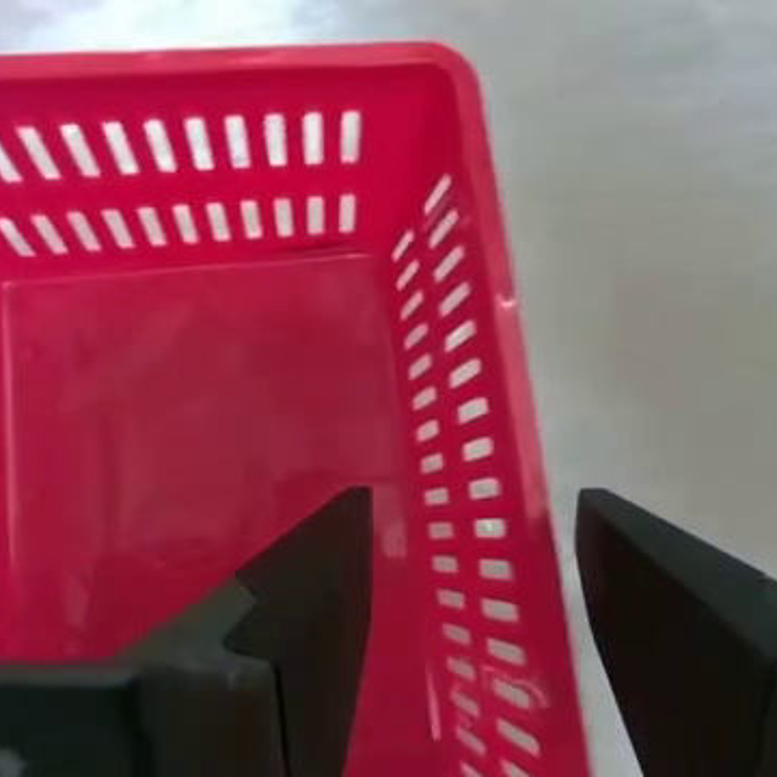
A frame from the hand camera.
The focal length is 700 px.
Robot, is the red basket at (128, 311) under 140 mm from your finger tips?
yes
